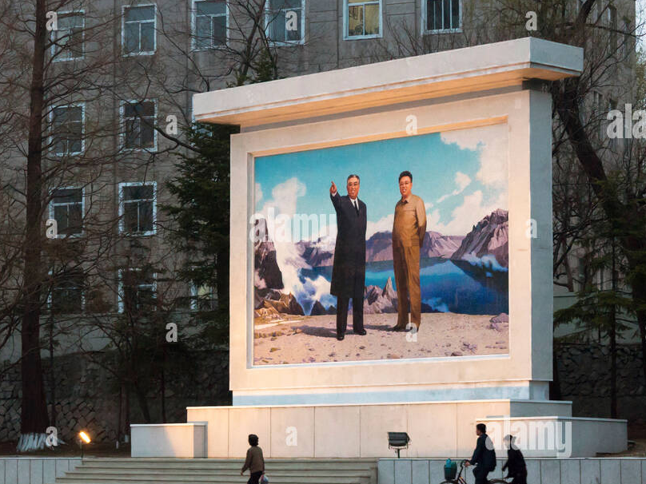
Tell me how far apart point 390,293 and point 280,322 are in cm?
375

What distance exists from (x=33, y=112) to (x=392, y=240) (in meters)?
13.7

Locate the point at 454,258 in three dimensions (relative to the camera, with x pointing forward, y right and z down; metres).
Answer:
(32.18, 3.22, 0.40)

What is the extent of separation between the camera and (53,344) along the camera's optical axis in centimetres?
4595

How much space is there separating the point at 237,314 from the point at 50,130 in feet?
36.2

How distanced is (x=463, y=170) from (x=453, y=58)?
2743 mm

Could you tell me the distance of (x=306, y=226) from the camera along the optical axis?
3517 cm

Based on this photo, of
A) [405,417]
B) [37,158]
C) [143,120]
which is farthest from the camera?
[143,120]

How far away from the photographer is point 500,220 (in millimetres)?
31498

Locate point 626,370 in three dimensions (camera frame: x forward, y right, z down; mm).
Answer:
(42951, 9909, 4194)

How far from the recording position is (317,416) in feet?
106

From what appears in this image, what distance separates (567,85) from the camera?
134 ft

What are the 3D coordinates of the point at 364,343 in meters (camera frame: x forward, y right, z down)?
(33.49, 1.05, 2.61)

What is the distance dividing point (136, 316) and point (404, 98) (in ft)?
49.1

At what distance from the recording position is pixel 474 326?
31.7m

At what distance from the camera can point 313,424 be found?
107 ft

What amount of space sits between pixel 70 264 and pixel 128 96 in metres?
12.1

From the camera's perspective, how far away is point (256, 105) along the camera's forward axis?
117 ft

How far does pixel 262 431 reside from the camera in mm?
33512

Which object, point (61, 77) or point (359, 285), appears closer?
point (359, 285)

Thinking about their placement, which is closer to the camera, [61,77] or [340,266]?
[340,266]

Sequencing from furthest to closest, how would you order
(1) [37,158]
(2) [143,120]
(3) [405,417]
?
1. (2) [143,120]
2. (1) [37,158]
3. (3) [405,417]

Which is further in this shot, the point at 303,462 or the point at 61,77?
the point at 61,77
